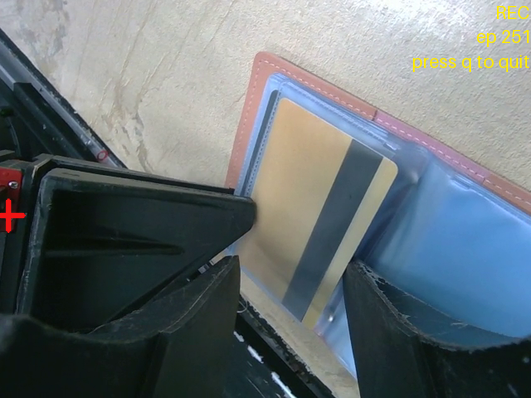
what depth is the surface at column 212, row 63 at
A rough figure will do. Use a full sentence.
Relative to the camera, the surface at column 212, row 63 sits at a depth of 18 centimeters.
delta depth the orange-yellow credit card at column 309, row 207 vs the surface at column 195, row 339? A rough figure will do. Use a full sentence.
Measured from the camera, the orange-yellow credit card at column 309, row 207 sits behind the surface at column 195, row 339 by 7 centimeters.
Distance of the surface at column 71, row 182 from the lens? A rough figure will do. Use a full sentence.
The z-distance from the camera to the surface at column 71, row 182 is 12 centimeters.
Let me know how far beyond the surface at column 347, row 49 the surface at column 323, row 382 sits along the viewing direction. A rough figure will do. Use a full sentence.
The camera's distance to the surface at column 323, row 382 is greater than its distance to the surface at column 347, row 49 by 4 centimeters.
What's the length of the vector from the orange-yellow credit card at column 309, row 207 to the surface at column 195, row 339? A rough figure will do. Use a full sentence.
From the orange-yellow credit card at column 309, row 207 to the surface at column 195, row 339 it is 8 centimeters.
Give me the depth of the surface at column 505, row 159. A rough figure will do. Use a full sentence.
Looking through the camera, the surface at column 505, row 159 is about 11 centimeters away.
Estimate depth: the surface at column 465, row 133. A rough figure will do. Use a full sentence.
From the lens, the surface at column 465, row 133 is about 11 centimeters away.
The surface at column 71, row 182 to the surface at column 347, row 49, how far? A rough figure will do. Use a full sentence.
The surface at column 347, row 49 lies at a distance from the surface at column 71, row 182 of about 11 centimeters.
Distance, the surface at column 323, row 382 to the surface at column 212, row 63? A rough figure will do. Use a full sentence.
The segment joining the surface at column 323, row 382 and the surface at column 212, row 63 has a length of 17 centimeters.
